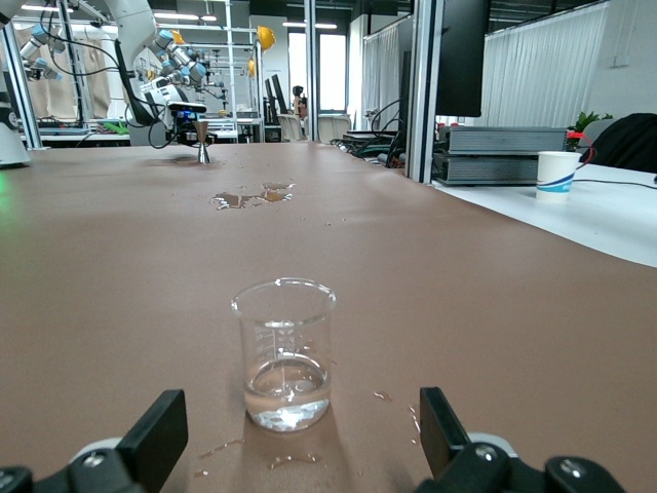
Q: If the robot collected items in top-down order as shown in the photo, which of the cup or the jigger would be collected earlier?
1: the jigger
2: the cup
A: 1: the jigger
Q: For the cup and the jigger to be equally far from the camera by moving only the cup, should the cup go away from the camera or toward the camera?
1: toward the camera
2: away from the camera
A: 2: away from the camera
Q: If a grayscale depth render shows close things white and distant things black, which would be blacker, the jigger or the cup?
1: the jigger
2: the cup
A: 1: the jigger
